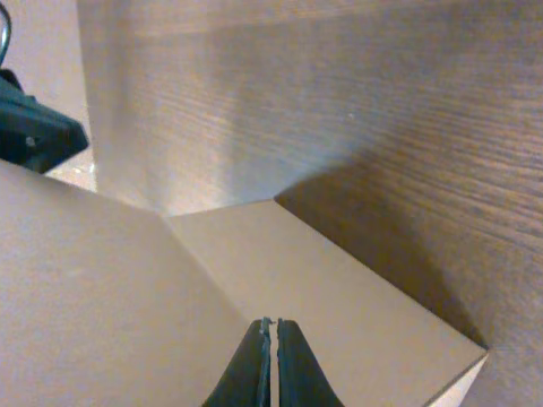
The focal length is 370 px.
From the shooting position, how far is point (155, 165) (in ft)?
1.783

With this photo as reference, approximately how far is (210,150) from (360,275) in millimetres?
230

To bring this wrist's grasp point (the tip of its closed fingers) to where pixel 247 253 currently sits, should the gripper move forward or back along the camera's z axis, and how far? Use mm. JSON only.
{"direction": "forward", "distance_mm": 126}

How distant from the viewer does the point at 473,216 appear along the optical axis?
0.184m

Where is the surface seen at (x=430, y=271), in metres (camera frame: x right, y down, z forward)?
(0.091, 0.039, 0.209)

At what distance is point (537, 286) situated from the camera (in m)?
0.165

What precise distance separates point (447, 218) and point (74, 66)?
2.952 ft

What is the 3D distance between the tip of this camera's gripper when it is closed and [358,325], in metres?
0.102

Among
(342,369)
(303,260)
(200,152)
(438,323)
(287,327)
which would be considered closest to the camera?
(287,327)

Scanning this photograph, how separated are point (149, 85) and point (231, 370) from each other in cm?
51.8

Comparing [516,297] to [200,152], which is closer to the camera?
[516,297]

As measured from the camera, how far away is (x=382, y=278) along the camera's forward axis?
0.775 ft

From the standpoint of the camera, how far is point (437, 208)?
20.0 centimetres

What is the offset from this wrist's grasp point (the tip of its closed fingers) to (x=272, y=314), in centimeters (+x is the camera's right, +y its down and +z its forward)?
(-0.1, 1.7, 7.6)

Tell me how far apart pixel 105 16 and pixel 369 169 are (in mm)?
617

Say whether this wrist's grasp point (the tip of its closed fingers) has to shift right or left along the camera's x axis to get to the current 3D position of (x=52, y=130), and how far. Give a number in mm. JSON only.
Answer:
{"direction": "left", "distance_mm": 116}

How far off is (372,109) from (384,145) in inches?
0.93

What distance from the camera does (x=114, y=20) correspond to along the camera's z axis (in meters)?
0.600

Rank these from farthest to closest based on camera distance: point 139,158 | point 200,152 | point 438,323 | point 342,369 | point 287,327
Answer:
point 139,158 > point 200,152 > point 438,323 > point 342,369 > point 287,327

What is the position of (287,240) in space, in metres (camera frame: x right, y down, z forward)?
(0.011, 0.025, 0.255)

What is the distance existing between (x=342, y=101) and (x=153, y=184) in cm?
39.8

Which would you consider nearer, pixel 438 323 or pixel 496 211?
pixel 496 211

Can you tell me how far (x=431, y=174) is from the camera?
199mm

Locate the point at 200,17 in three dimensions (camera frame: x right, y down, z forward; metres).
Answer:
(-0.072, -0.190, 0.373)

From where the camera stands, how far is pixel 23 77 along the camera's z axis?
79.6 centimetres

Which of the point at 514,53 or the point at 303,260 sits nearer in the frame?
the point at 514,53

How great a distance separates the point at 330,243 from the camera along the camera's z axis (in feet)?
0.873
